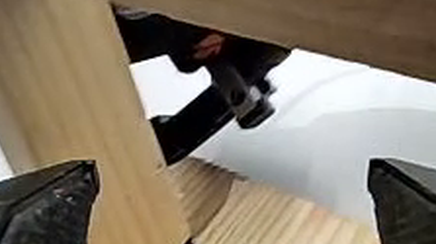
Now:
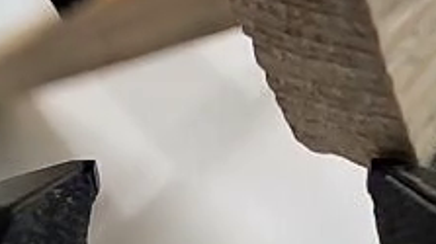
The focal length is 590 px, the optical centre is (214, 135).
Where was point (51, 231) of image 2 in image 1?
on the gripper
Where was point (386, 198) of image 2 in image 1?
on the gripper
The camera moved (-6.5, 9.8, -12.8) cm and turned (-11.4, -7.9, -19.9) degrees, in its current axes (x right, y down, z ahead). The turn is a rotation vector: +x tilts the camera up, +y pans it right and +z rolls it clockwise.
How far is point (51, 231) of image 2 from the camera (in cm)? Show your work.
Same point in image 1: it moves with the camera, so can't triangulate
Estimated depth ≈ 8.4 cm
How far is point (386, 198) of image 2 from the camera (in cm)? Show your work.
Same point in image 1: it moves with the camera, so can't triangulate
Estimated depth ≈ 9.1 cm
